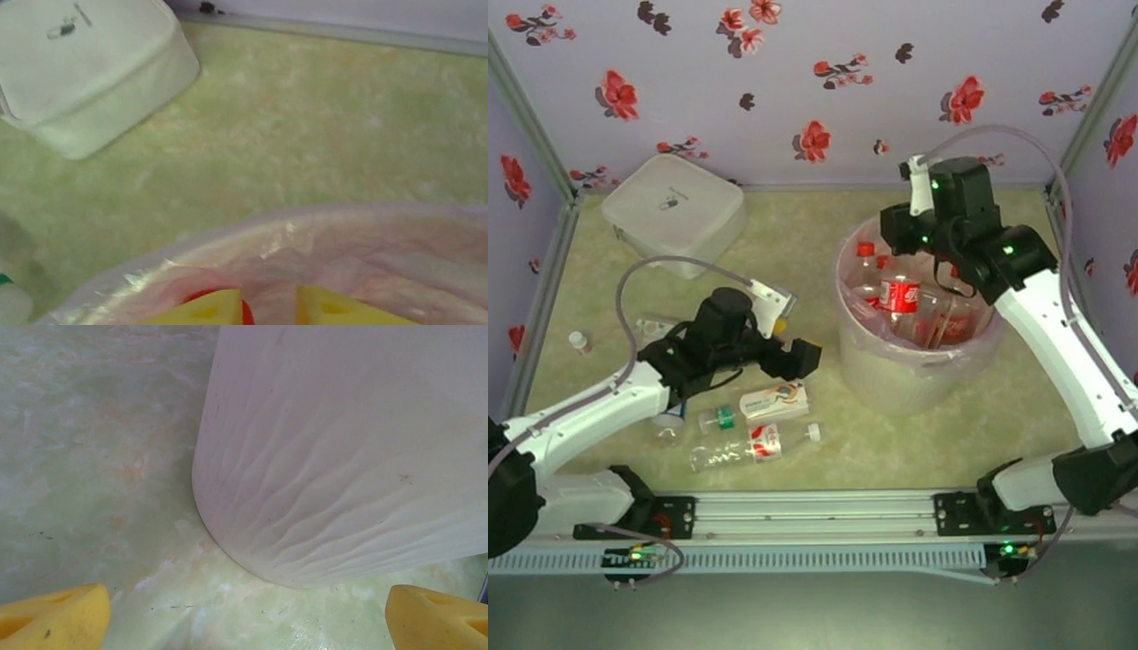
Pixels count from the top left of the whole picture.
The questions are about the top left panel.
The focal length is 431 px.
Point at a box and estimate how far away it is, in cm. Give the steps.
Location: (83, 53)
Edge pixels: (0, 107), (165, 3)
Apparent size = √((165 − 0)² + (107 − 3)²) = 195 px
Real size ≈ 22.9 cm
Distance = focal length × real size ÷ apparent size = 431 × 22.9 ÷ 195 = 50.6 cm
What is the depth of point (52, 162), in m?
0.554
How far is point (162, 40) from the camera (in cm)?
49.8
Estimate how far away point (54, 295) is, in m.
0.461
